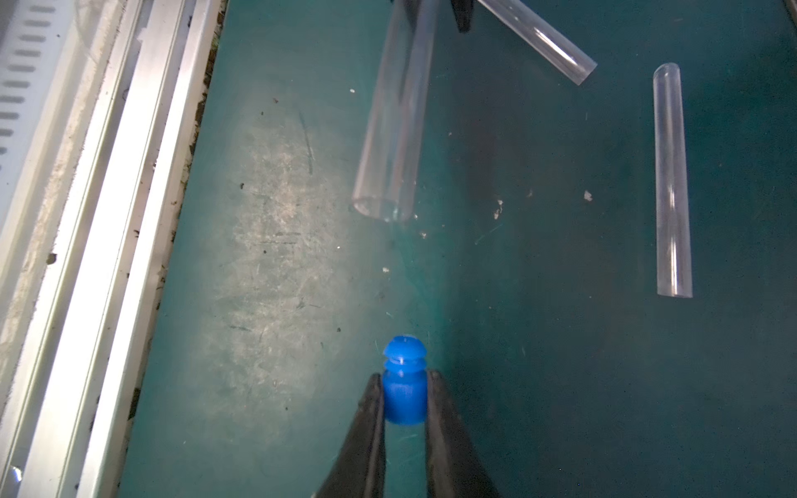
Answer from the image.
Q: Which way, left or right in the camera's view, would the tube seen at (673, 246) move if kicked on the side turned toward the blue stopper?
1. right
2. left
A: 1.
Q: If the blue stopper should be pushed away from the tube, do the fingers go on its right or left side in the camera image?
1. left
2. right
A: 2.
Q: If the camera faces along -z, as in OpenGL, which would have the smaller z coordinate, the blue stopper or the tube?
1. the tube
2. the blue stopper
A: 1.
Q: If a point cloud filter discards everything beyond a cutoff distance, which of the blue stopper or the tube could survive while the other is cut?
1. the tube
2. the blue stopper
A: 2.
